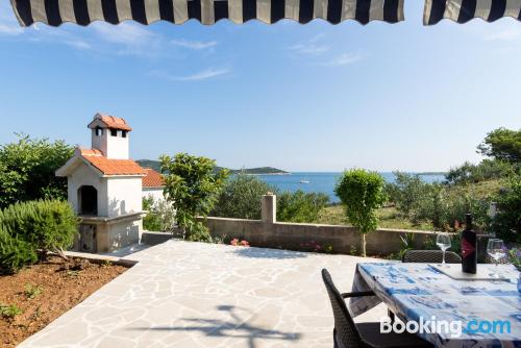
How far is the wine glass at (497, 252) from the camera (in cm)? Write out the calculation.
Edges: (496, 238), (496, 264)
True span ≈ 22.9 cm
Apparent span = 264 - 238 = 26 px
Focal length ≈ 300 px
Distance from the camera = focal length · true span / apparent span = 300 · 22.9 / 26 = 264.2 cm
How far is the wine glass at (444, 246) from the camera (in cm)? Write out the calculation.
Edges: (443, 232), (443, 264)
True span ≈ 32.2 cm
Apparent span = 264 - 232 = 32 px
Distance from the camera = focal length · true span / apparent span = 300 · 32.2 / 32 = 301.9 cm
